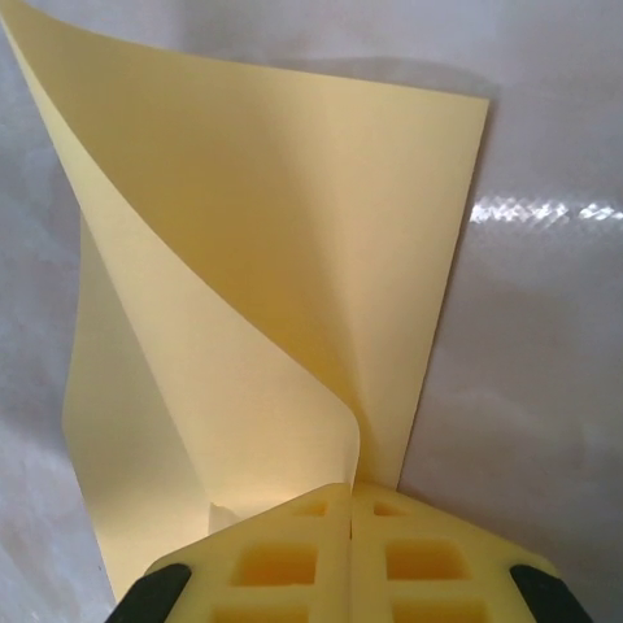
Left of the end effector or right of it, where's the paper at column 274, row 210?
left
How far is the paper from the tool's pointing line, up or down, in the wrist camera image?
up: 5.2 cm
For this image, determine the depth of the paper.
8.4 cm
